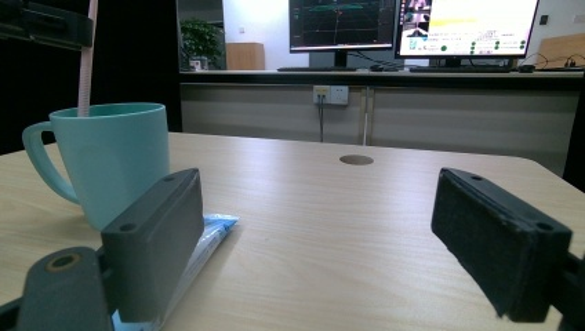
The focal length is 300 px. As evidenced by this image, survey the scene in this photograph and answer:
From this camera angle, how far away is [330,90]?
56.32 inches

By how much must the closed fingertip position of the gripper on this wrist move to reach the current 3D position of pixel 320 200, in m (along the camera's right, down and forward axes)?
(0.021, 0.031, 0.203)

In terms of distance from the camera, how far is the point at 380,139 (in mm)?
1489

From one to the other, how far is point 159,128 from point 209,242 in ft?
0.354

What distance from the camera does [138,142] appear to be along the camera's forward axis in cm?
23.7

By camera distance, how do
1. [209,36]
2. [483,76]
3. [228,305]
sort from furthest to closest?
[209,36] > [483,76] > [228,305]

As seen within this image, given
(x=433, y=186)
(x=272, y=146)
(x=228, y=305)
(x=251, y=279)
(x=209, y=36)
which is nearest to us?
(x=228, y=305)

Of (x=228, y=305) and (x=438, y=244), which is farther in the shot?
(x=438, y=244)

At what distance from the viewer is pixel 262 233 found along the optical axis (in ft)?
0.833

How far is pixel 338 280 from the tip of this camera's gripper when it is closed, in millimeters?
114

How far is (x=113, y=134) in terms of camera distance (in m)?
0.225

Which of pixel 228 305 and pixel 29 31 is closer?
pixel 228 305

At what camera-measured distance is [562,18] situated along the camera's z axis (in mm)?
2034

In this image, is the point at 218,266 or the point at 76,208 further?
the point at 76,208

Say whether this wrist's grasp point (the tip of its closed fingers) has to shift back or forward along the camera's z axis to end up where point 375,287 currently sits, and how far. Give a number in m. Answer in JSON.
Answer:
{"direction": "forward", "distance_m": 0.080}

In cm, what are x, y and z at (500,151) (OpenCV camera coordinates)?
(94.3, -6.3, 134.9)

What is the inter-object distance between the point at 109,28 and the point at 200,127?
2.071 ft

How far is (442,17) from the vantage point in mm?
1461

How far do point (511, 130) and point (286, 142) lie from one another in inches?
48.94

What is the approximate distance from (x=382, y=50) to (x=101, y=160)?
5.507 feet

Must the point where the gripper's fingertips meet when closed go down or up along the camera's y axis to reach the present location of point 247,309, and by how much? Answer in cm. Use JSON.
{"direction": "down", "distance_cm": 7.9}

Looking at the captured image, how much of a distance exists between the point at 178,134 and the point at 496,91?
131.8cm

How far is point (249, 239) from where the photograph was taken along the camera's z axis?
24.7cm

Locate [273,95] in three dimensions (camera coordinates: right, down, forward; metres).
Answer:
(-0.093, -0.354, 1.538)

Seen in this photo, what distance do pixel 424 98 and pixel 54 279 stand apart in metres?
1.504

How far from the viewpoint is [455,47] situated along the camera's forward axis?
1479mm

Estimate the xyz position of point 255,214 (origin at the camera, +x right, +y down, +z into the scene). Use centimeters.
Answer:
(-3.4, 4.7, 28.6)
